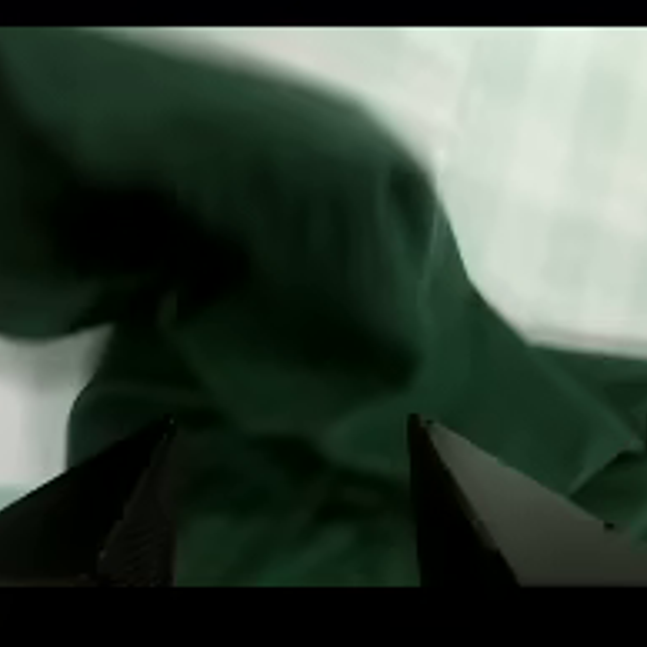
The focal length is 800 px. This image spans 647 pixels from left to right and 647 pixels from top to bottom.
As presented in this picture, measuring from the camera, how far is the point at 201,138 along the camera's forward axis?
11.11 inches

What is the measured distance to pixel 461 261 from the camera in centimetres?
36.3

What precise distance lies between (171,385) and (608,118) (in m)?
0.264

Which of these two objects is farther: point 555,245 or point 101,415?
point 555,245

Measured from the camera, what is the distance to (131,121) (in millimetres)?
267

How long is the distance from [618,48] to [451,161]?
4.91 inches

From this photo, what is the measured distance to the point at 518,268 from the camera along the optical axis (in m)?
0.388

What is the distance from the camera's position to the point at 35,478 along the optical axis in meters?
0.267

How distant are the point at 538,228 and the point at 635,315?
97 mm

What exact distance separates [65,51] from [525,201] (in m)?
0.223

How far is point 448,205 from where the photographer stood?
356 millimetres

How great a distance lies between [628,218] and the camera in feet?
1.410

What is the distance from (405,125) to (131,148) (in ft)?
0.399

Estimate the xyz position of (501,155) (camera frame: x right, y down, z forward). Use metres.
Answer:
(0.082, -0.078, 0.370)

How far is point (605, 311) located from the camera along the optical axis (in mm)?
431

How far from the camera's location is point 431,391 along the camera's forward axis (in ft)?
1.177

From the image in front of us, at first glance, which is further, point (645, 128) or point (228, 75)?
point (645, 128)

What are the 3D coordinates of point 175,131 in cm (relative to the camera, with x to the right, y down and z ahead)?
(-5.1, -6.6, 27.6)

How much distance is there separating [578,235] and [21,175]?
0.275 m

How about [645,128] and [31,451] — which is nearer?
[31,451]

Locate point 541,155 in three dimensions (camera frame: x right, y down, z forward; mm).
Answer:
(105, -81, 385)
